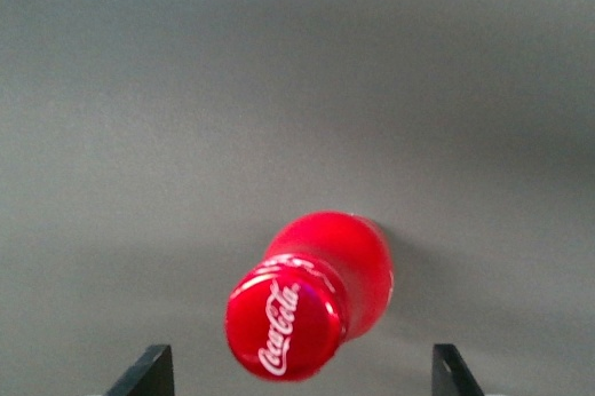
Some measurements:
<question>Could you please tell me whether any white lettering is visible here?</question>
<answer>Yes, there is.</answer>
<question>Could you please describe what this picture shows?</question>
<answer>A shiny red Coca-Cola bottle-shaped object is on a plain grey surface, with two dark gripper tips visible at the bottom edge.</answer>
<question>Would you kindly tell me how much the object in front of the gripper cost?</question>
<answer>Sorry, the photo can't tell me that.</answer>
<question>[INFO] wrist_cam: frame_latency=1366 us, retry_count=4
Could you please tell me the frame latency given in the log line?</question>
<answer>The frame latency is 1366 us.</answer>
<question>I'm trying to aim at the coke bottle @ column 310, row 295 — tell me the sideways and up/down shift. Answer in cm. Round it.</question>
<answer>right by 1cm and up by 4cm</answer>
